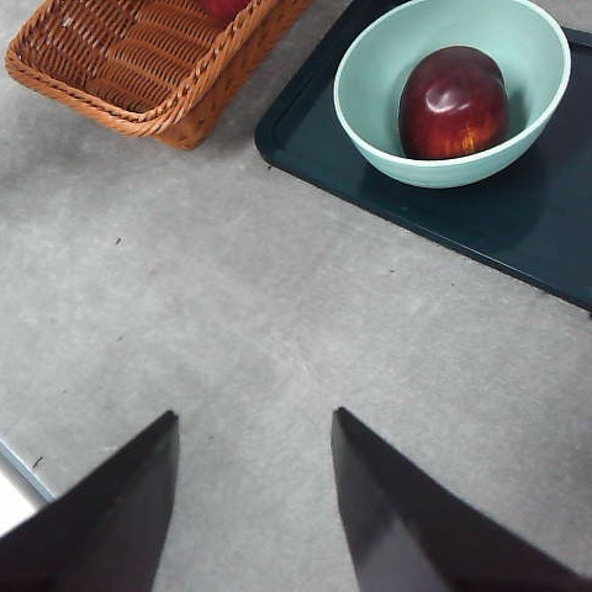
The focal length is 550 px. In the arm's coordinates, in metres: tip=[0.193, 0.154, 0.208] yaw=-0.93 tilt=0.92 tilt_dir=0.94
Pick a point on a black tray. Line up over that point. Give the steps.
Black tray: pixel (551, 221)
Going straight down, the gripper lands at: (384, 523)
Error right in the picture ≈ 0.107 m
Error up in the picture ≈ 0.150 m
Picture right, in the arm's axes = (cos(yaw), sin(yaw)) = (cos(-0.93), sin(-0.93)) = (0.598, -0.802)
Picture up, in the arm's axes = (-sin(yaw), cos(yaw)) = (0.802, 0.598)
Move = error right × picture right + error up × picture up = 0.107 × (0.598, -0.802) + 0.150 × (0.802, 0.598) = (0.184, 0.004) m
Target = tip + move = (0.193, 0.154) + (0.184, 0.004) = (0.377, 0.158) m
Distance to move = √(0.184² + 0.004²) = 0.184 m
Lined up already (within 0.02 m)? 0.184 ≥ 0.02, so no
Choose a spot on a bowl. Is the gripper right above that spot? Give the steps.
Bowl: pixel (512, 31)
Going straight down, the gripper lands at: (384, 523)
Error right in the picture ≈ 0.105 m
Error up in the picture ≈ 0.250 m
Picture right, in the arm's axes = (cos(yaw), sin(yaw)) = (cos(-0.93), sin(-0.93)) = (0.598, -0.802)
Picture up, in the arm's axes = (-sin(yaw), cos(yaw)) = (0.802, 0.598)
Move = error right × picture right + error up × picture up = 0.105 × (0.598, -0.802) + 0.250 × (0.802, 0.598) = (0.263, 0.065) m
Target = tip + move = (0.193, 0.154) + (0.263, 0.065) = (0.456, 0.219) m
Distance to move = √(0.263² + 0.065²) = 0.271 m
Lined up (within 0.02 m)? 0.271 ≥ 0.02, so no
